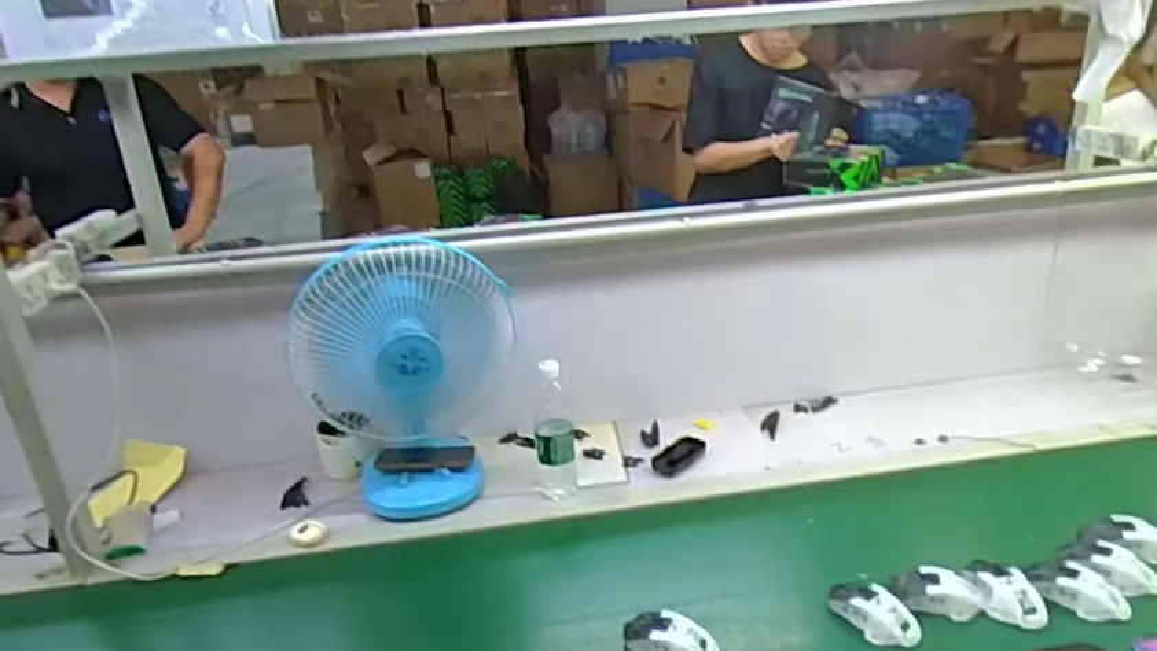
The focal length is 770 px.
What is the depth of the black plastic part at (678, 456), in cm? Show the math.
Opposite edges: (655, 472), (704, 440)
Actual size: about 10.1 cm
Apparent size = sqrt((704 - 655)^2 + (472 - 440)^2) = 59 px
Depth = focal length * actual size / apparent size = 770 * 10.1 / 59 = 131.8 cm
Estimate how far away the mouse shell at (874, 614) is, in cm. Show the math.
Opposite edges: (837, 583), (912, 647)
Actual size: about 12.1 cm
Apparent size = sqrt((912 - 837)^2 + (647 - 583)^2) = 99 px
Depth = focal length * actual size / apparent size = 770 * 12.1 / 99 = 94.1 cm
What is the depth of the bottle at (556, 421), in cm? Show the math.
Opposite edges: (551, 359), (557, 499)
Actual size: about 22.3 cm
Apparent size = sqrt((557 - 551)^2 + (499 - 359)^2) = 140 px
Depth = focal length * actual size / apparent size = 770 * 22.3 / 140 = 122.7 cm
